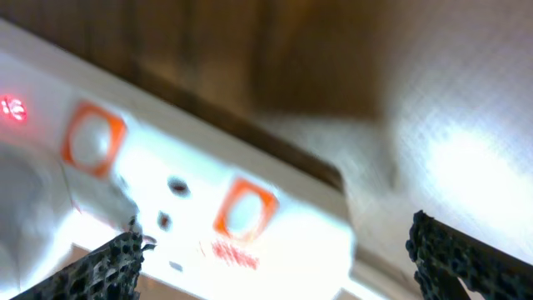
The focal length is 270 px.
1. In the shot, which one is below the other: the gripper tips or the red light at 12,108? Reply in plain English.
In the shot, the gripper tips are below the red light at 12,108.
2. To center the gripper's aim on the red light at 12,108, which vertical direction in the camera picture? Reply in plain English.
Up.
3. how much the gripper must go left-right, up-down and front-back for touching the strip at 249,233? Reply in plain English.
It's 5 mm left, 7 mm up and 1 mm back.
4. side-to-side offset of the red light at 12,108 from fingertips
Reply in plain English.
Should be 77 mm left.
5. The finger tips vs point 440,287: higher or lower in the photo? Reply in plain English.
The finger tips are higher in the photo.
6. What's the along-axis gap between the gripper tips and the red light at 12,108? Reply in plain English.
Approximately 8 mm.
